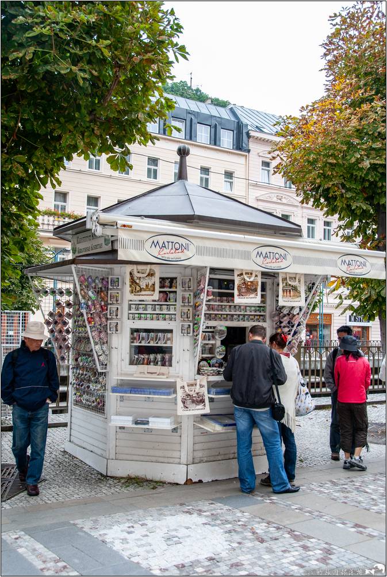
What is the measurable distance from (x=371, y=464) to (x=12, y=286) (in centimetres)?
1252

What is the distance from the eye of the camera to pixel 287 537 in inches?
183

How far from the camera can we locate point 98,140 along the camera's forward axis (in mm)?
6195

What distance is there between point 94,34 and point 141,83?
2.45 ft

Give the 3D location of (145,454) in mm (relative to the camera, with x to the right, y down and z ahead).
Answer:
(-602, 2067, 6477)

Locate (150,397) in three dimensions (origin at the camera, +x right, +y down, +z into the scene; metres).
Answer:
(-0.54, 1.36, 6.47)

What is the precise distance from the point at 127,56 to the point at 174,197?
7.09ft

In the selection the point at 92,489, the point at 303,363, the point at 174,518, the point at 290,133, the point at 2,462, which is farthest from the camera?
the point at 303,363

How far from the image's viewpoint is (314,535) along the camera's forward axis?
4.73 meters

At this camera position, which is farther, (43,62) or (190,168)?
(190,168)

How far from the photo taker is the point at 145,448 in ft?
21.3

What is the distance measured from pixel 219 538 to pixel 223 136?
31490mm

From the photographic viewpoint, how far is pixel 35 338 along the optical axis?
604 centimetres

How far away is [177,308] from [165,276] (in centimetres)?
45

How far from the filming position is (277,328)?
732 cm

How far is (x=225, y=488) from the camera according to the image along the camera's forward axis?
6.21 metres

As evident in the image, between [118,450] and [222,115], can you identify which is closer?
[118,450]

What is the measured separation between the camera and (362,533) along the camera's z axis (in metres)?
4.83

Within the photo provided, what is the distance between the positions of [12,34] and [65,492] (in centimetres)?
498

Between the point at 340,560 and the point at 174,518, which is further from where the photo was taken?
the point at 174,518

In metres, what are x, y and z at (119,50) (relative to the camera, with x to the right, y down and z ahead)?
(-0.80, -2.56, 5.57)

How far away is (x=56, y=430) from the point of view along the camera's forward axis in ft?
31.2

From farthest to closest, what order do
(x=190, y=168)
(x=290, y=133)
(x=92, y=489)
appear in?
1. (x=190, y=168)
2. (x=290, y=133)
3. (x=92, y=489)
